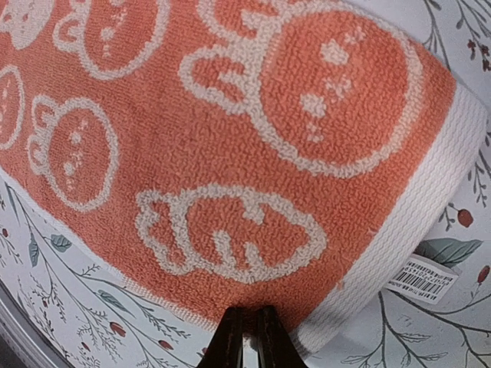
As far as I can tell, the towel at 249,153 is 7.8 centimeters from the camera.
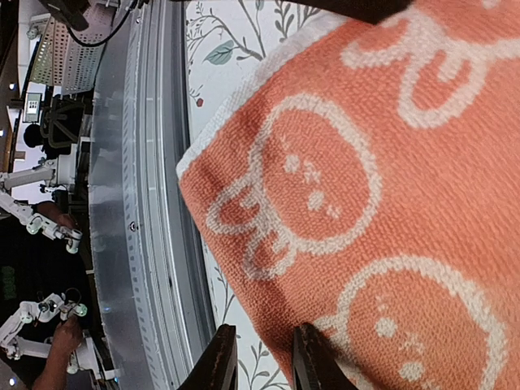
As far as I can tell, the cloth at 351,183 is 7.3 centimeters from the camera.
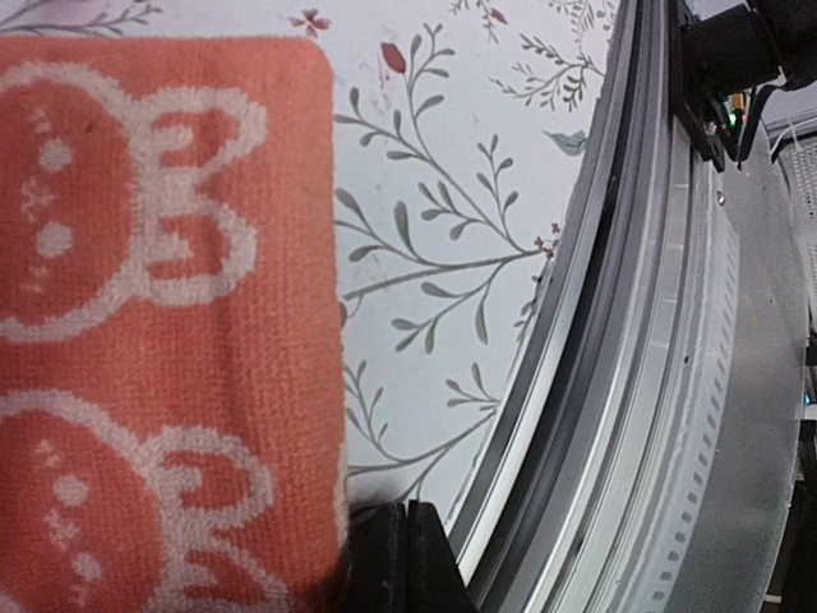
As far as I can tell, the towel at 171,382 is 6.3 centimeters from the camera.
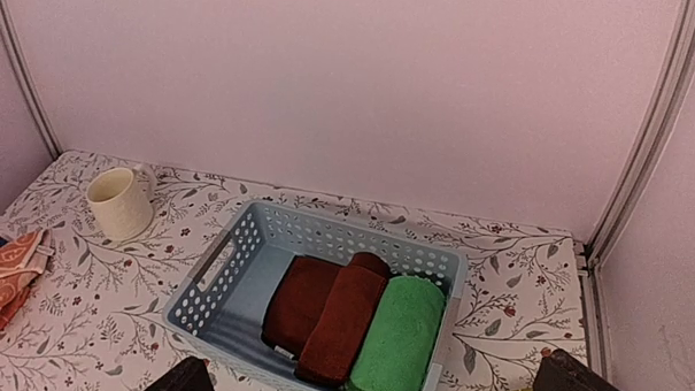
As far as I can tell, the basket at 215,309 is 45.2 centimeters from the camera.
